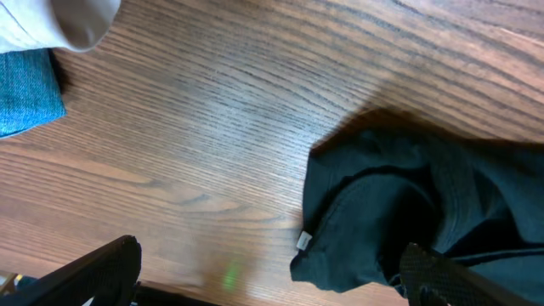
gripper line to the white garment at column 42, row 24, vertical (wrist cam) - Up by 7.1 cm.
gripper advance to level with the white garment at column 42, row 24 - 3.3 cm.
